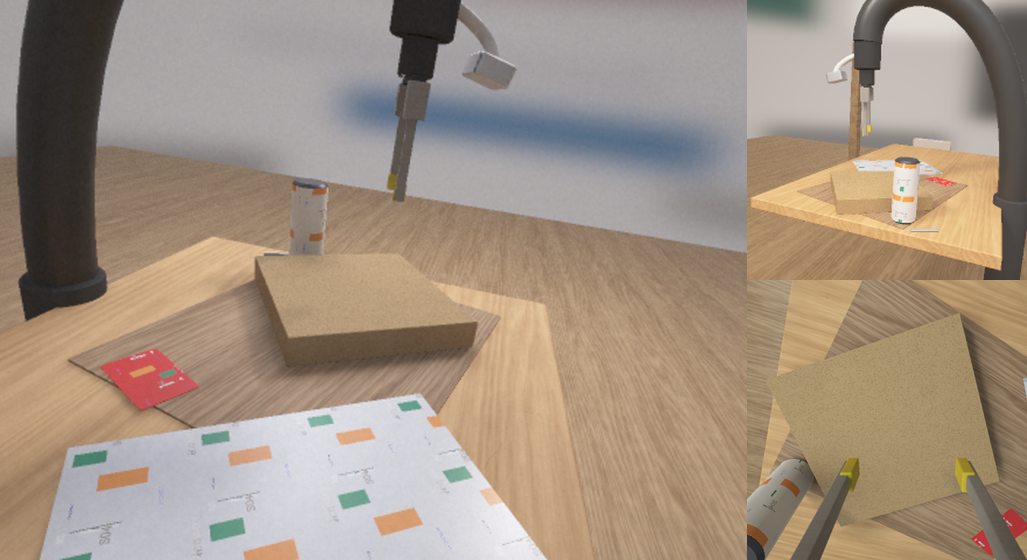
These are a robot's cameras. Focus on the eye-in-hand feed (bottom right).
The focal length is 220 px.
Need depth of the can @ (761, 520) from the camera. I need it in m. 0.231 m
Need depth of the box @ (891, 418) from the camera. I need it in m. 0.269 m
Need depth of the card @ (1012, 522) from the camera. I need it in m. 0.356 m
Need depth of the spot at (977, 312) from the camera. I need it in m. 0.255 m
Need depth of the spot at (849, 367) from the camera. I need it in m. 0.251 m
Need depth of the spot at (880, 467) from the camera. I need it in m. 0.294 m
